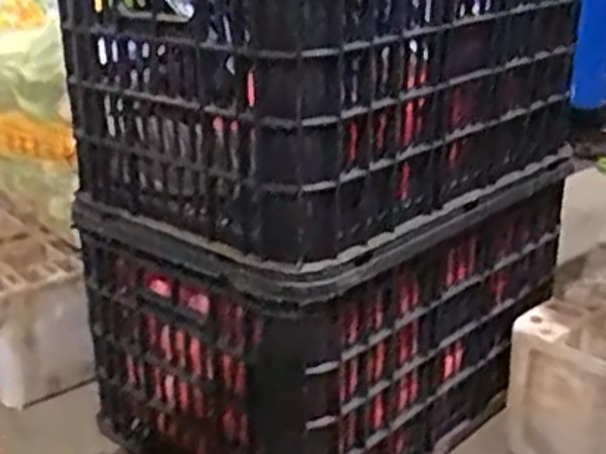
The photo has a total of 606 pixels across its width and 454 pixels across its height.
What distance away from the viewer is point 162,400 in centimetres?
89.8

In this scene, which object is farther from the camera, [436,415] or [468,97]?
[436,415]

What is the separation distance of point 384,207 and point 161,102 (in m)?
0.219

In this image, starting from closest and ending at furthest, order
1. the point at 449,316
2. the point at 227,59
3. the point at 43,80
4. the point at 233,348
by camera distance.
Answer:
the point at 227,59 < the point at 233,348 < the point at 449,316 < the point at 43,80

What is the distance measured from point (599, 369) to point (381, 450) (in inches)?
8.51

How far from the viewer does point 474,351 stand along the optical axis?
960 mm

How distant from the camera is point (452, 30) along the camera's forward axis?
30.98 inches

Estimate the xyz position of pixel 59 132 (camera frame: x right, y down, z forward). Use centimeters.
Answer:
(-28.6, -11.0, 102.8)

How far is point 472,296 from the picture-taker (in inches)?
36.99

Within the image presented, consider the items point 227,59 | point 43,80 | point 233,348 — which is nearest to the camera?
point 227,59

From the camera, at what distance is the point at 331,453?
787 mm

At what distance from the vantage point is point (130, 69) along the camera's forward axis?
78.8 centimetres

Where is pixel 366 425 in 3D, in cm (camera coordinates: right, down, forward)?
(5.7, 17.9, 81.4)

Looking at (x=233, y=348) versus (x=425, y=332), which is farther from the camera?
(x=425, y=332)

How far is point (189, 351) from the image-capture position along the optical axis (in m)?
0.842

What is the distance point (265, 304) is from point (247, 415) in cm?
12.1

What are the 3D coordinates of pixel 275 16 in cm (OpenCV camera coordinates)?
(-2.0, -15.7, 65.7)

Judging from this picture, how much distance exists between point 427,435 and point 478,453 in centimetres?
6.4

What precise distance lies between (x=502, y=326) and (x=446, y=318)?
12.3cm

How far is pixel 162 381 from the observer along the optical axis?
2.918ft

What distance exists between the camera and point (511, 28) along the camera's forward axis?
2.879 feet

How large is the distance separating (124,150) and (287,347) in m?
0.247

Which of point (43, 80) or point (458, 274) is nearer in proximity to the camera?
point (458, 274)
